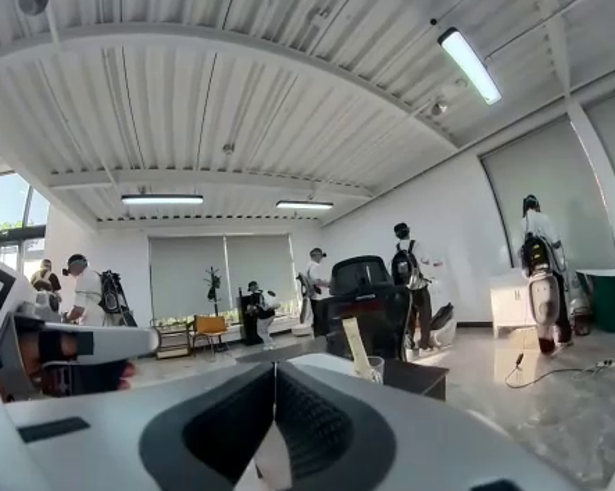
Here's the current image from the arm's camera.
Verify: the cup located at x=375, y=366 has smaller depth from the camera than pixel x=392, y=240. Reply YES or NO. YES
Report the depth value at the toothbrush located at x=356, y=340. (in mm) That's 537 millimetres.
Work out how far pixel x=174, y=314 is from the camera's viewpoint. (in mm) Estimated at 3682 millimetres.
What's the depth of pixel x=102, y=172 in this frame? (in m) About 1.93 metres.
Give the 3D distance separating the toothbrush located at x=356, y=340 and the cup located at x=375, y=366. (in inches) I get 3 inches.
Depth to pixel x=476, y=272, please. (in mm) The depth is 2857 millimetres.
